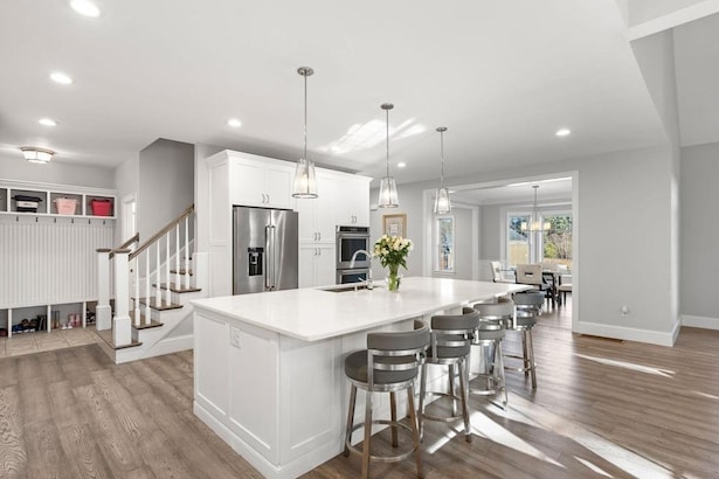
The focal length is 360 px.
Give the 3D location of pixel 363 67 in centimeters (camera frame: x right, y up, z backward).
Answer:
(2, 125, -265)

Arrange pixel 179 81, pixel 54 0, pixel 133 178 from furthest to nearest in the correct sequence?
pixel 133 178
pixel 179 81
pixel 54 0

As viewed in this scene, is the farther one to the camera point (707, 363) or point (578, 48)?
point (707, 363)

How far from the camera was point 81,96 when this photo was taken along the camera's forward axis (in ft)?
10.3

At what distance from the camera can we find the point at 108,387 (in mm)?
3294

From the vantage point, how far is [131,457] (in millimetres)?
2219

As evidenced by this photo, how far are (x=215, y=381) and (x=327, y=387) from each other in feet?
2.92

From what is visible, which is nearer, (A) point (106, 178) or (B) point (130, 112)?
(B) point (130, 112)

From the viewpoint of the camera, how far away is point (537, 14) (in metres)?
2.07

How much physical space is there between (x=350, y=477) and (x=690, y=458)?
2.12m

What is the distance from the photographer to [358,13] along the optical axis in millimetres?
2042

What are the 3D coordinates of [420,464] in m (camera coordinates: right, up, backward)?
(0.34, -1.27, -2.04)

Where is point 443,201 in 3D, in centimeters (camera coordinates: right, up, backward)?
(91, 41, -395)

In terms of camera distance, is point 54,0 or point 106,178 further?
point 106,178

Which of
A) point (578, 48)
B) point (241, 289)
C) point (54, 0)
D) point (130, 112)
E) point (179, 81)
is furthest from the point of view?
point (241, 289)

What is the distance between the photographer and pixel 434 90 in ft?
10.0

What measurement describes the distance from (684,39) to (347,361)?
509 cm

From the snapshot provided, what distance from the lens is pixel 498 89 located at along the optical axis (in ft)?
9.99

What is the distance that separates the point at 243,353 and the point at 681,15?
11.2 feet

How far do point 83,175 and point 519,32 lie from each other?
6877 millimetres

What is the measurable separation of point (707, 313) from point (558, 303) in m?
2.40

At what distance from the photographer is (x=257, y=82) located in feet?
9.47

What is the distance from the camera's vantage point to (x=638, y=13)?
224 centimetres
